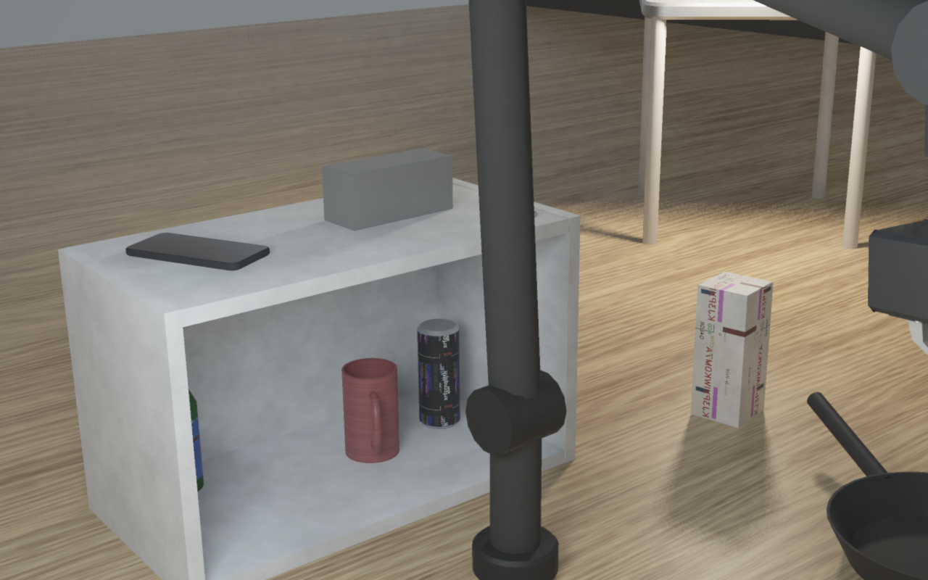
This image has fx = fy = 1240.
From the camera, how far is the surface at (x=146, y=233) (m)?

1.38 m

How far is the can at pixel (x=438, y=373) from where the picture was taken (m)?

1.55 m

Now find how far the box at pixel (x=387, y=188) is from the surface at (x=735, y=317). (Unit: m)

0.49 m

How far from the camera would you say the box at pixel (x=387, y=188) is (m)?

1.40 m

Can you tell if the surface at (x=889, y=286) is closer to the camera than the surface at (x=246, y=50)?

yep

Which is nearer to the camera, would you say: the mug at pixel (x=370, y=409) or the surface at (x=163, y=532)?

the surface at (x=163, y=532)

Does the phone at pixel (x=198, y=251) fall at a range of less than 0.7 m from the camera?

nope

